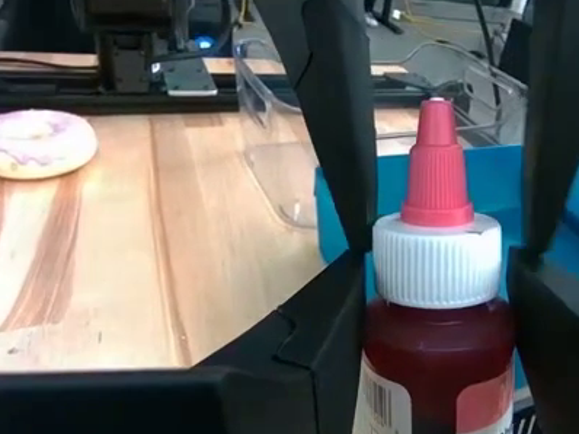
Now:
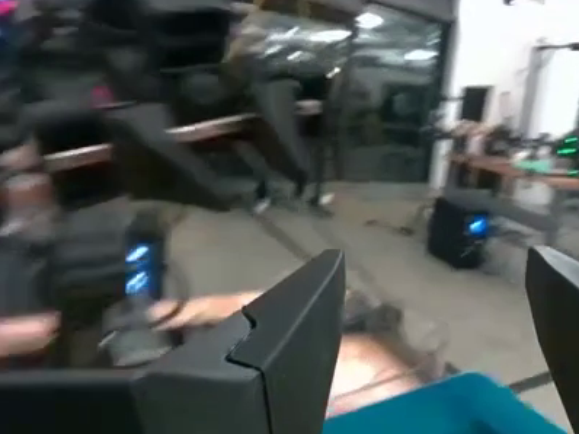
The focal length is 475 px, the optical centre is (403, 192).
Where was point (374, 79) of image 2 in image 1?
out of view
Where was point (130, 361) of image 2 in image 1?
[180, 94]
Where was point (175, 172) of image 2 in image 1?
moved
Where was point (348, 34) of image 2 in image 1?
out of view
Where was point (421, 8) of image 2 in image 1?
out of view
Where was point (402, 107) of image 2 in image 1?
out of view
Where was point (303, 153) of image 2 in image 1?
moved
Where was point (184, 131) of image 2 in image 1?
out of view
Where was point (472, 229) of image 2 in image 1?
hidden
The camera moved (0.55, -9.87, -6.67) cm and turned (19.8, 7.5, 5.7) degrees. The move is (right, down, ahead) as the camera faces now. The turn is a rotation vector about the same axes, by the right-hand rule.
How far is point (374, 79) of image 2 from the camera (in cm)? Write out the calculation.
Match in image 1: out of view, so can't triangulate
Depth ≈ 532.0 cm
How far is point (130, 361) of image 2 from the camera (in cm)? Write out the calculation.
Match in image 1: (180, 94)
Lens distortion: small
Without the rotation = (180, 94) rotated by (-19.8, -7.5, -5.7) degrees = (98, 286)
Disparity in y = 286 − 361 = -75 px
Pixels from centre = 286 − 192 = 94 px
Depth = (focal length × move down − pixels from centre × move ahead) / disparity = (475 × (-9.87) − 94 × (-6.67)) / (-75) = (-4688.25 − (-626.98)) / (-75) = -4061.27 / (-75) = 54.2 cm
